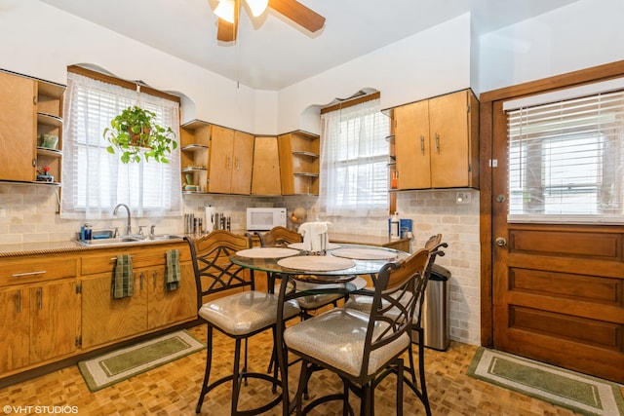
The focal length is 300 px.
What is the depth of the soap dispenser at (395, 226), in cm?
310.7
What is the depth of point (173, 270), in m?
2.82
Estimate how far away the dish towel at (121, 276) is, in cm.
249.4
